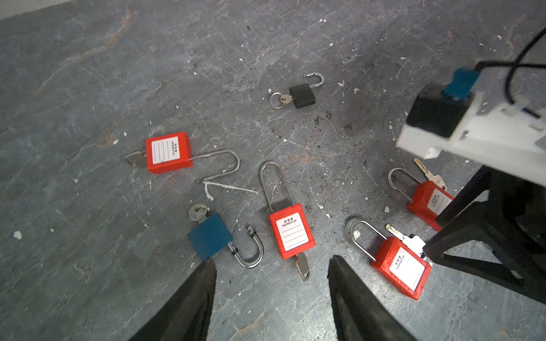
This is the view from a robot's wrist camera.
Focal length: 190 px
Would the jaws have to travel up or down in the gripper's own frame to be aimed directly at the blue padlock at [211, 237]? down
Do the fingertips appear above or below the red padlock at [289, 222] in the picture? below
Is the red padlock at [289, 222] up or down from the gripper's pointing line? down
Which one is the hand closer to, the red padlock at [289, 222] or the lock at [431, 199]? red padlock
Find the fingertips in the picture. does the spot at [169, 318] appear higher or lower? lower
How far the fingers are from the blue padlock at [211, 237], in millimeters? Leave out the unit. 133
